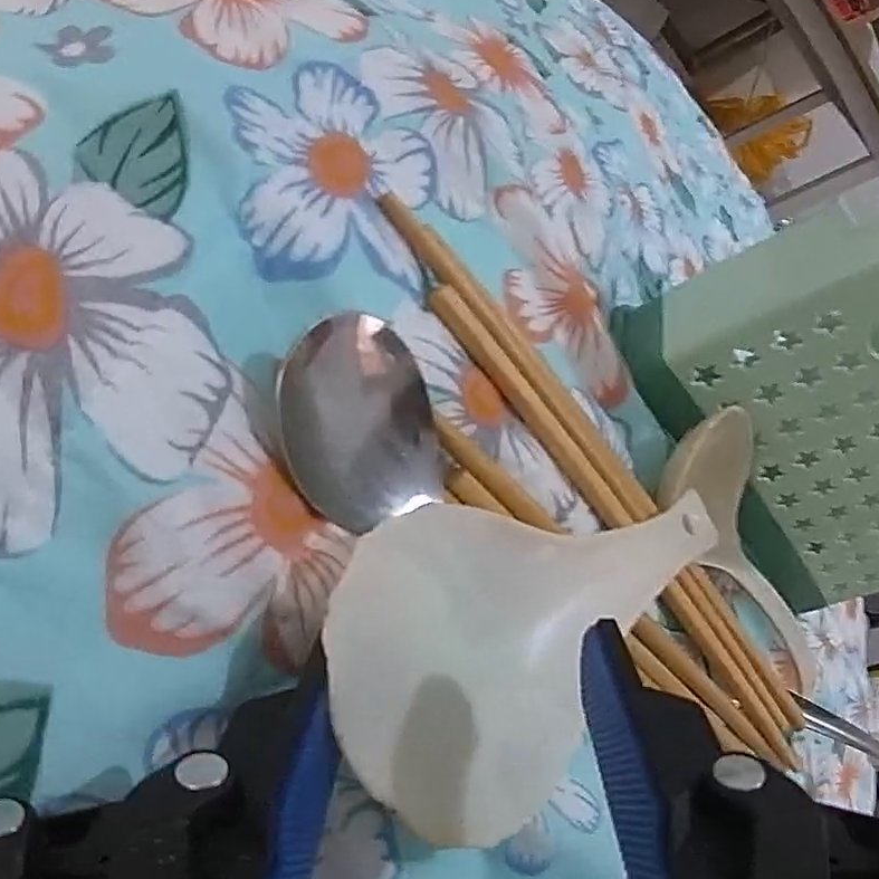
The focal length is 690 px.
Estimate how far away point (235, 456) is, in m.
0.113
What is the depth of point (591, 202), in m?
0.243
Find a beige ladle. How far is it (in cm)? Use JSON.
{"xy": [712, 454], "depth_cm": 21.6}
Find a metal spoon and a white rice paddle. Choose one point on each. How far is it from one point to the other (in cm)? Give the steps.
Metal spoon: at (354, 409), depth ≈ 12.1 cm
White rice paddle: at (471, 677), depth ≈ 12.3 cm
Offset across the image ≈ 5.3 cm
Depth offset = 12.3 - 12.1 = 0.2 cm
Straight-line distance = √(offset across the image² + depth offset²) = √(5.3² + 0.2²) = 5.3 cm
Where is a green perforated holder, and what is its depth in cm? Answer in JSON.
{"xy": [862, 398], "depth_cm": 21.8}
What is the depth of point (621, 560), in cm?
16.6
